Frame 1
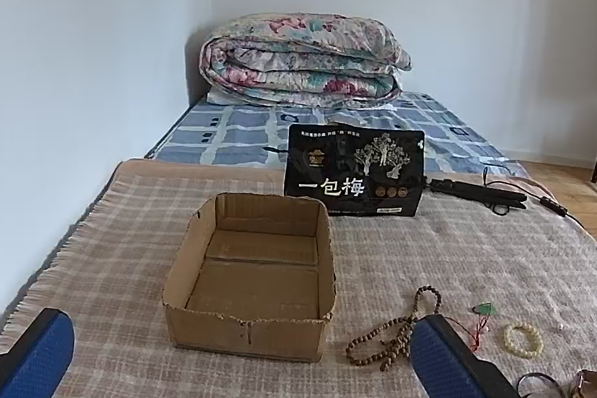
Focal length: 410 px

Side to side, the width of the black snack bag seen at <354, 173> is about 5.7 inches.
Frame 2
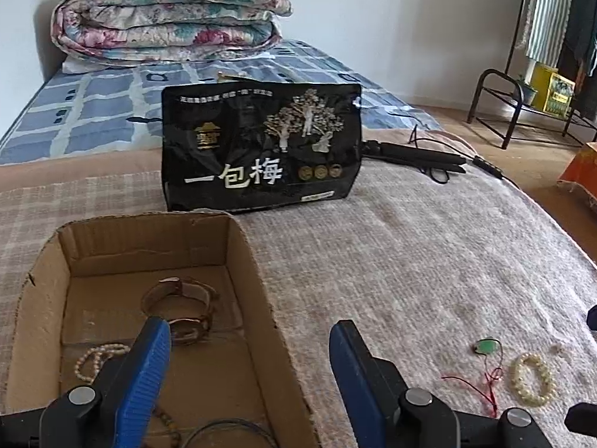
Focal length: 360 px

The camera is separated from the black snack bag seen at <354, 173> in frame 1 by 25.7 inches.
